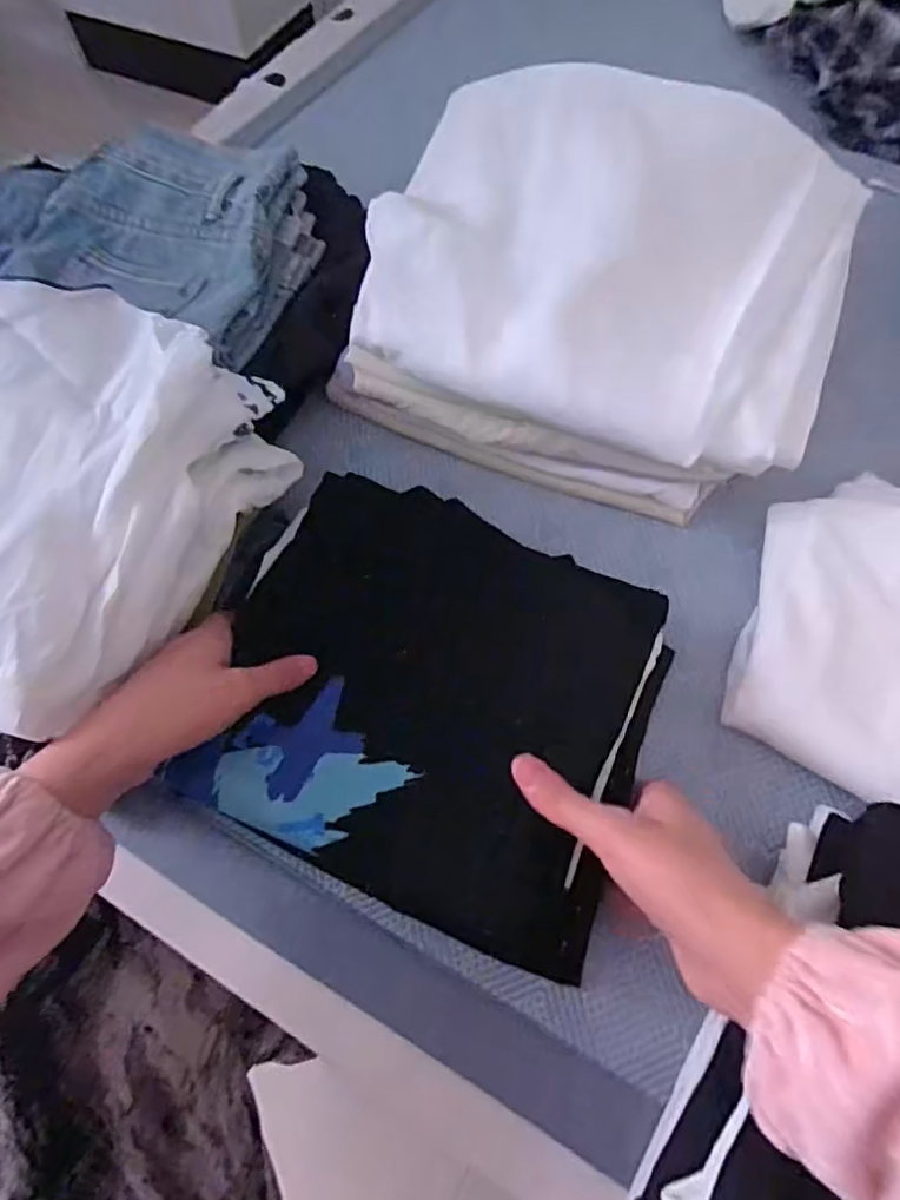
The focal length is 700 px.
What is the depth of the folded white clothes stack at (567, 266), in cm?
50.4
